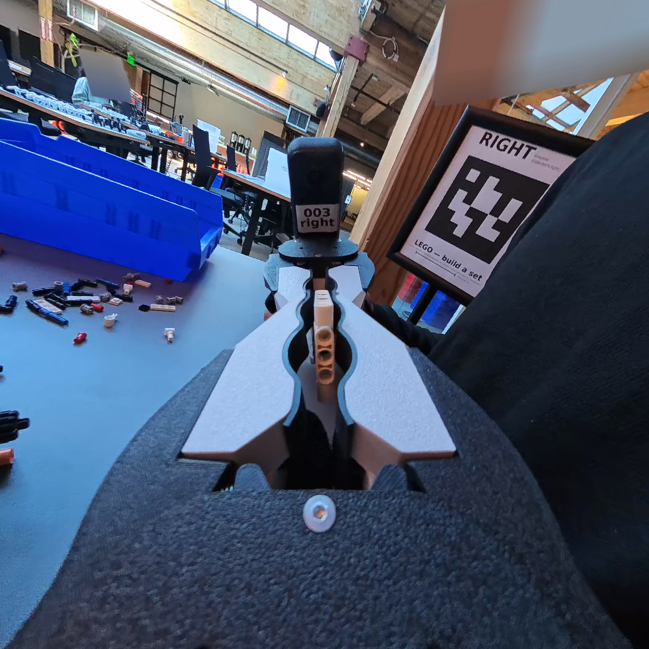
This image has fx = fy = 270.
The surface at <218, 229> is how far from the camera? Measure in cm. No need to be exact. 49 cm
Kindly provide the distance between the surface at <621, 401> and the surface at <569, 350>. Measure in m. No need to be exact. 0.04 m
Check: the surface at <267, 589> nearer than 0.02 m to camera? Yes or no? no
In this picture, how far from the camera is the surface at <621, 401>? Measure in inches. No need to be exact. 6 in
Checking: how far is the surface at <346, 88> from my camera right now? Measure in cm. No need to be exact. 410 cm
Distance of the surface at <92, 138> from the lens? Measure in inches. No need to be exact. 98 in
